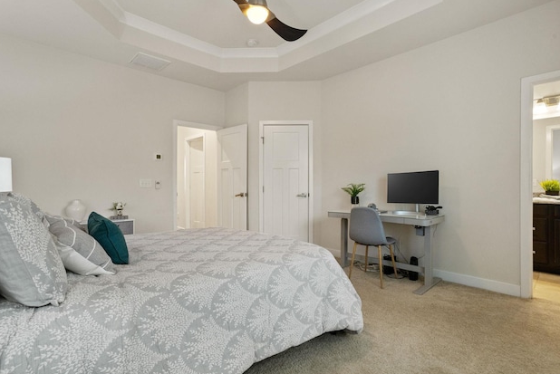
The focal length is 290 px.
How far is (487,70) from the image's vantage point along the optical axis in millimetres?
3023

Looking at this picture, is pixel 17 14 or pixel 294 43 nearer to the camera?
pixel 17 14

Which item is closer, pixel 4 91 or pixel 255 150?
pixel 4 91

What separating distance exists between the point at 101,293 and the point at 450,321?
7.87 ft

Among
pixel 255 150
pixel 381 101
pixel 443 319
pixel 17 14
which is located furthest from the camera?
pixel 255 150

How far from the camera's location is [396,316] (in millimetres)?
2357

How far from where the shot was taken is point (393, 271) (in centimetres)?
360

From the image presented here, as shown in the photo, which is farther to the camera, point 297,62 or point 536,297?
point 297,62

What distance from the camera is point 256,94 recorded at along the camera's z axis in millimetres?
4625

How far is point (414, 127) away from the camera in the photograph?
355 centimetres

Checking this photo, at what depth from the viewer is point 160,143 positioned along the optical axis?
14.2 feet

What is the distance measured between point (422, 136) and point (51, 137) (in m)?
4.32

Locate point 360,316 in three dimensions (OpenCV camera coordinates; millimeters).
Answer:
(542, 877, 1975)

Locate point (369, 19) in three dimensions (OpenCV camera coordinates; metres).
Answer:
(0.94, -1.77, 3.12)

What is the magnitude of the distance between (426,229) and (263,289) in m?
2.20

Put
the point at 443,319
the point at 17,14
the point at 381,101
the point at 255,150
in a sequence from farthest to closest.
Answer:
1. the point at 255,150
2. the point at 381,101
3. the point at 17,14
4. the point at 443,319

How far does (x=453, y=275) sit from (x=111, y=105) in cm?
464

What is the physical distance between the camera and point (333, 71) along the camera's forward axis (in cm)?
421

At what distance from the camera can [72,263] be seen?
1.41 metres

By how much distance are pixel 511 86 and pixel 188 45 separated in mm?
3668

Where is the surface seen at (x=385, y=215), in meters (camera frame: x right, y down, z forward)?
(1.16, 0.31, 3.23)

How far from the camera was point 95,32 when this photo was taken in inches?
120

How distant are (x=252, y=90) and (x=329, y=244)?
8.83ft
